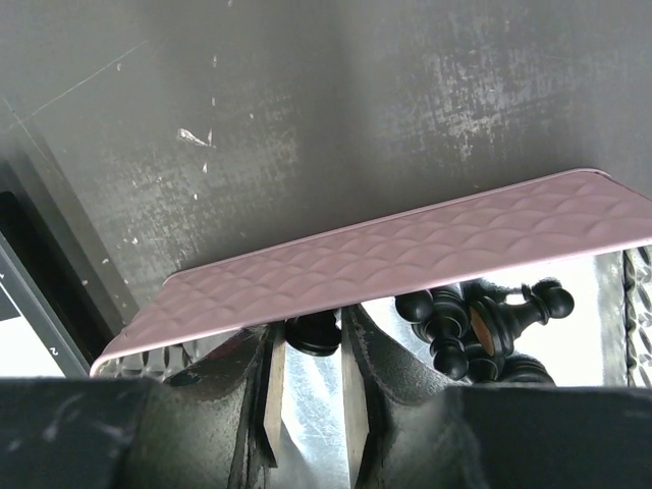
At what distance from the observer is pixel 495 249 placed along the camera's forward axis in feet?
0.324

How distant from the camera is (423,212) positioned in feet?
0.441

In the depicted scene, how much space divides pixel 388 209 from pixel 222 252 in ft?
0.212

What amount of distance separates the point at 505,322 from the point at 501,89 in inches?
2.94

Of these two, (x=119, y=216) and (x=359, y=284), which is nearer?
(x=359, y=284)

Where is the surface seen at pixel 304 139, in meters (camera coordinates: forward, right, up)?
(0.133, -0.007, 0.036)

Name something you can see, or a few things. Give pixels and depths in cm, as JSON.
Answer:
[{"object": "pink tray", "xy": [408, 255], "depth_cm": 10.7}]

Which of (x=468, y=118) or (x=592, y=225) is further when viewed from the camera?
(x=468, y=118)

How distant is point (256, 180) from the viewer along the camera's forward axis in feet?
0.460

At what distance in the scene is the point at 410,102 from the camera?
0.125 meters

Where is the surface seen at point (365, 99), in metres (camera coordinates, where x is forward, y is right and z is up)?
(0.126, 0.012, 0.047)

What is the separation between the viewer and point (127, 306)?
0.168 m

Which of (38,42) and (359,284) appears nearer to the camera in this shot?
(359,284)

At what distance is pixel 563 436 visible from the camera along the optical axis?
0.104 ft

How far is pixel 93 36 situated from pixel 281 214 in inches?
3.25

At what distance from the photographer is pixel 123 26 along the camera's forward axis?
0.124 m

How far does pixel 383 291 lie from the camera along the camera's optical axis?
0.099 m

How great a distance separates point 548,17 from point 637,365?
12.8cm
